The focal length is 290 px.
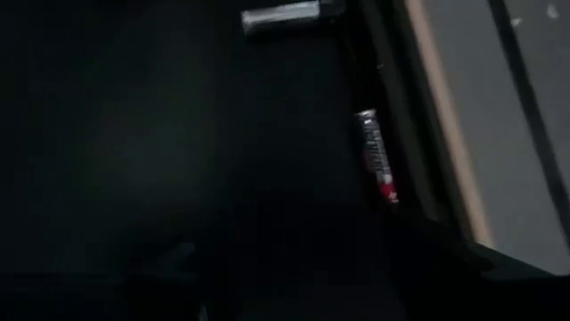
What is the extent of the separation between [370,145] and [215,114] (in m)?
0.065

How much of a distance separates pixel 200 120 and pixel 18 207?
73 millimetres

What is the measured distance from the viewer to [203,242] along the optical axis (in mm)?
70

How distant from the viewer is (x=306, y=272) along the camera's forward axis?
4.68 inches

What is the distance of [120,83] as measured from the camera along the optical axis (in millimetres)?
115

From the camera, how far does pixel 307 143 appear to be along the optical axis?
123 mm

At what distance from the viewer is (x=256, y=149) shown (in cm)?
12.0

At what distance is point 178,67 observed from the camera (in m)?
0.119

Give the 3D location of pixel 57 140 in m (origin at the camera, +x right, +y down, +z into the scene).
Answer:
(-0.088, -0.008, 0.110)

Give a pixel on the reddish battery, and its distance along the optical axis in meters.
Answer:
(377, 153), 0.120 meters

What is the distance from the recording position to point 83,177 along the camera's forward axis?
0.361 feet

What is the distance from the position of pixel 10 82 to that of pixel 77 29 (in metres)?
0.032

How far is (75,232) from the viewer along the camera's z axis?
10.8 cm

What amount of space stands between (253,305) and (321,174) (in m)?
0.059

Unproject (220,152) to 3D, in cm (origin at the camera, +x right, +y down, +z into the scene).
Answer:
(-2.7, -0.4, 11.8)
